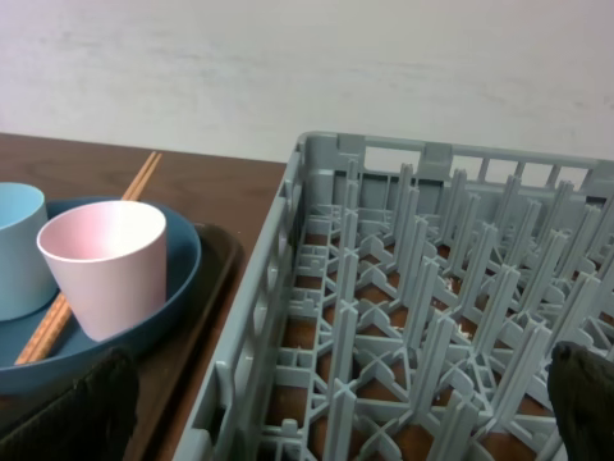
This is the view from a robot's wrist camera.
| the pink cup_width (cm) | 7 |
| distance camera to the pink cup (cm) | 30 |
